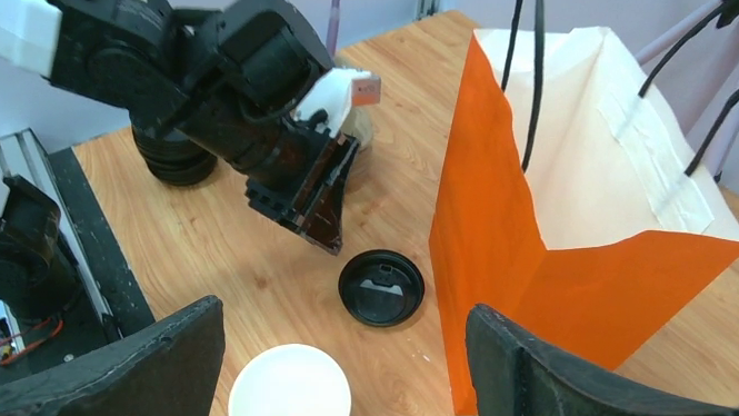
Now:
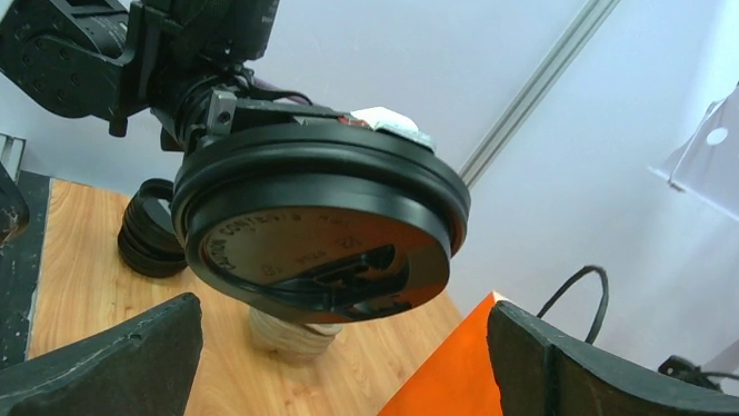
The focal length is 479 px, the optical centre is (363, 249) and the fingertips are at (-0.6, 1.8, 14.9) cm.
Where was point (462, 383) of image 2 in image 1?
[478, 143]
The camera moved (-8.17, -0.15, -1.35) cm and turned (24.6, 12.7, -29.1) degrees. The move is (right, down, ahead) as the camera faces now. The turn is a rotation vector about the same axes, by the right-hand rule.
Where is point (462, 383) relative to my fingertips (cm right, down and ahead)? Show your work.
In image 1: (478, 143)
Lens distortion: small
Corrected for the turn = (478, 143) rotated by (-24.6, -12.7, 29.1) degrees = (358, 386)
Parallax in x = 358 - 462 = -104 px
Pixels from centre = 358 - 363 = -5 px
Depth = (focal length · move right - pixels from centre · move ahead) / parallax = (479 · (-8.17) - (-5) · (-1.35)) / (-104) = (-3913.43 - 6.75) / (-104) = -3920.18 / (-104) = 37.7 cm
Right of the camera = (x - centre x) · depth / focal length = (462 - 363) · 37.7 / 479 = 7.8 cm
Down from the camera = (y - centre y) · depth / focal length = (383 - 249) · 37.7 / 479 = 10.5 cm
Offset = (right, down, depth) - fingertips = (7.8, 10.5, 37.7) - (-0.6, 1.8, 14.9) = (8.4, 8.7, 22.8) cm
Is that point where the fingertips would close? no
